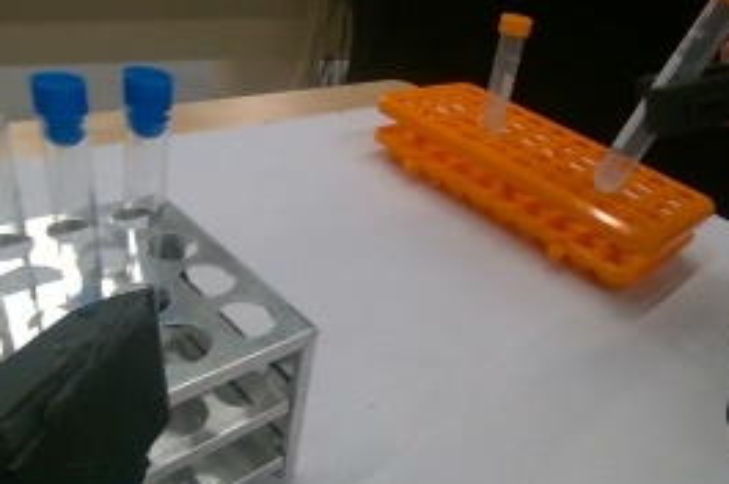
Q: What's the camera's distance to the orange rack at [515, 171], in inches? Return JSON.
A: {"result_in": 16.2}
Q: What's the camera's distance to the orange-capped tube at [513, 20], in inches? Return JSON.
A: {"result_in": 16.0}
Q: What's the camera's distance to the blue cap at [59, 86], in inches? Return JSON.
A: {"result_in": 7.1}
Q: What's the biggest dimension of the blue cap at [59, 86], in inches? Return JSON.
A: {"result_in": 0.9}
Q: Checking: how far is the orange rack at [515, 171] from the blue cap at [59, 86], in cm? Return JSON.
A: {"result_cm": 30.0}
